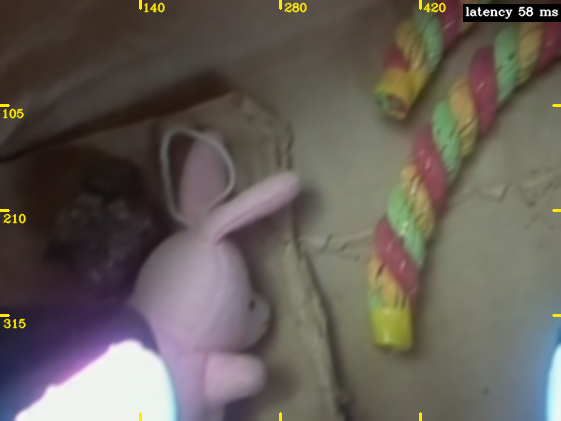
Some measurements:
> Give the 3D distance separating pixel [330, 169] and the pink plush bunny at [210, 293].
2.3 inches
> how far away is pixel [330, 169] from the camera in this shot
7.3 inches
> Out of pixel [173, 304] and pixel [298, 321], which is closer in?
Pixel [173, 304]
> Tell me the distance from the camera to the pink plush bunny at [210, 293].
6.3 inches
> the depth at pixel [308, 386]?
7.2 inches
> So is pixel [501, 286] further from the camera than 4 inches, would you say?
Yes
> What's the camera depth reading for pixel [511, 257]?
7.0 inches
